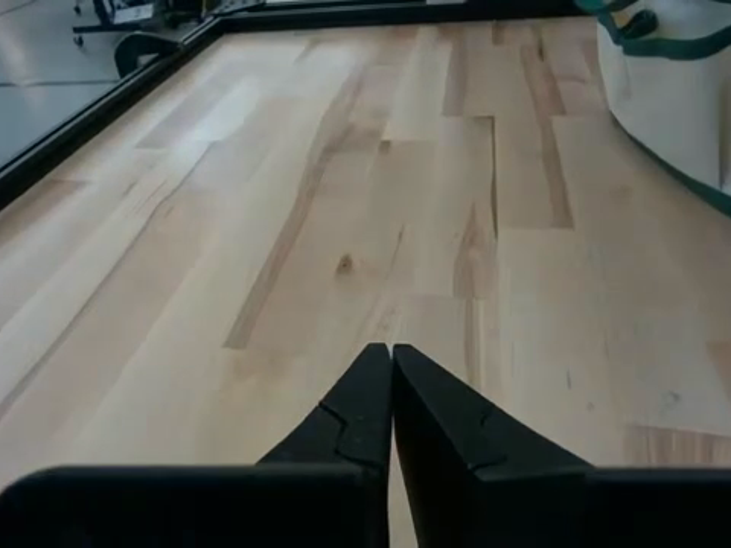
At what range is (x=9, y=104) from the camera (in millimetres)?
3171

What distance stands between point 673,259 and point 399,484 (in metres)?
0.192

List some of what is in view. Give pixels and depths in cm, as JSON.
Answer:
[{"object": "bag", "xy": [722, 107], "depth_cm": 26.6}]

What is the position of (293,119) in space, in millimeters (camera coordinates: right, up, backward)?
(-65, 138, -440)

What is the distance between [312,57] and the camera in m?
0.568

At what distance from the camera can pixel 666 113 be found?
29.6 centimetres

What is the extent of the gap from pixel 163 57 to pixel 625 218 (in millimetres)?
523

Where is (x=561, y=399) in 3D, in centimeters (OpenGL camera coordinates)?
(8.2, -5.3, -20.9)

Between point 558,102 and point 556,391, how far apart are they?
0.972 ft

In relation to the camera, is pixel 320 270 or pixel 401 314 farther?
pixel 320 270

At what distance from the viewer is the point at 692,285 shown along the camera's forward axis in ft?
0.828

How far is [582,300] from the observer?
0.250 meters

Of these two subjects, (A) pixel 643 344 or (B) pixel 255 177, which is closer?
(A) pixel 643 344

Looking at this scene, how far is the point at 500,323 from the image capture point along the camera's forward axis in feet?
0.796

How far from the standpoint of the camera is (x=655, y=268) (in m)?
0.263

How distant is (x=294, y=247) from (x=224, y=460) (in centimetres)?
13.9

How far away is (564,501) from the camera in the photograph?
0.126 feet
